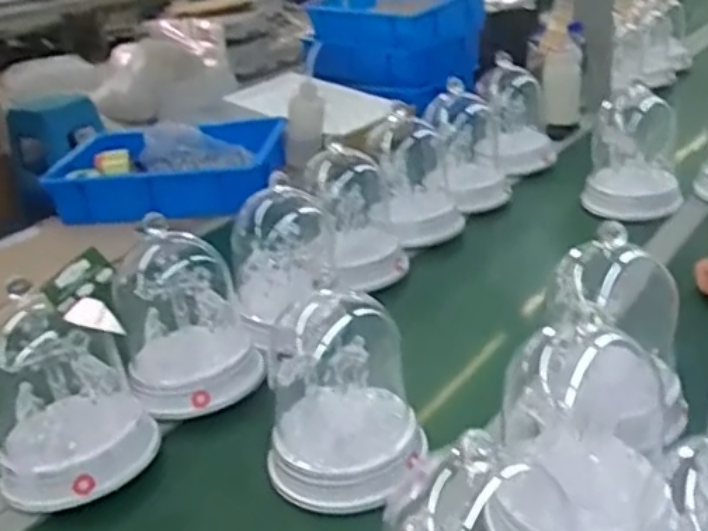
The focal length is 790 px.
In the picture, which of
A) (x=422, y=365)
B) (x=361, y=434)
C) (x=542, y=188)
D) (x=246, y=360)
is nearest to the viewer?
(x=361, y=434)

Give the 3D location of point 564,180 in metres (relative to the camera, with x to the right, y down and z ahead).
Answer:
(0.385, -0.156, 1.440)

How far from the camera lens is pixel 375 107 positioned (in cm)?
163.7

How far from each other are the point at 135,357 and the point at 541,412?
49.9cm

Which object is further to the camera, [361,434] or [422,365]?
[422,365]

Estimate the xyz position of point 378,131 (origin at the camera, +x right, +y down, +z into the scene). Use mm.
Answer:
(38, -207, 1227)

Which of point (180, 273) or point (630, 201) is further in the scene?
point (630, 201)

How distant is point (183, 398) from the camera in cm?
86.6

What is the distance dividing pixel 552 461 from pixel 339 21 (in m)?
1.294

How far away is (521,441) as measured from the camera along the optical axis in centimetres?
63.7

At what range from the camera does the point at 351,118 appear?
5.308 ft

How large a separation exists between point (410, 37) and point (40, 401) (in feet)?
3.974

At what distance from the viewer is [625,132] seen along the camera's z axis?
1232mm

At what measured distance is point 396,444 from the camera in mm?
740

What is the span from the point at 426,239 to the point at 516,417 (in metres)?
0.566

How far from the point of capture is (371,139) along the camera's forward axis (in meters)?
1.229

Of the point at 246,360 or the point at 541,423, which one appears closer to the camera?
the point at 541,423

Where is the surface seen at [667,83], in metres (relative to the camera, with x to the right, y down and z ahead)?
(0.756, -0.438, 1.882)

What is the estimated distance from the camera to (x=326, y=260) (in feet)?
3.345

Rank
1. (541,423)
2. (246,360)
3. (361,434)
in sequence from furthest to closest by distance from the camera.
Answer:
(246,360), (361,434), (541,423)

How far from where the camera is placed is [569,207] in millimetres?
1395

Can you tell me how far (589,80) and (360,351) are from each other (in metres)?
1.070

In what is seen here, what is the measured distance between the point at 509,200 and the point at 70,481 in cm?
87.0
